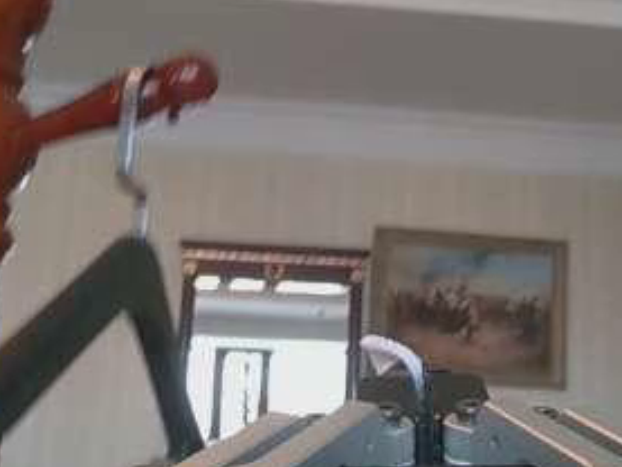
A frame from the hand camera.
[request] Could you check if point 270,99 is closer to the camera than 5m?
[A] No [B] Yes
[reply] [B]
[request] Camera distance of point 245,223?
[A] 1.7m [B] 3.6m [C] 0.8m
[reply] [B]
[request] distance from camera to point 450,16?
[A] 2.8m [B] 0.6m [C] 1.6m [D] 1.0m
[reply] [A]
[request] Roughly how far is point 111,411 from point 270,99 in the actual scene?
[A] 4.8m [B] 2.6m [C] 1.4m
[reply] [C]
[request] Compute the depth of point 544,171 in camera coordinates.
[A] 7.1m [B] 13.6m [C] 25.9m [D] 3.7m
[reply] [D]
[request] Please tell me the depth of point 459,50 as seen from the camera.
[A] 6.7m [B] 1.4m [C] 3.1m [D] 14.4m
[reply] [C]
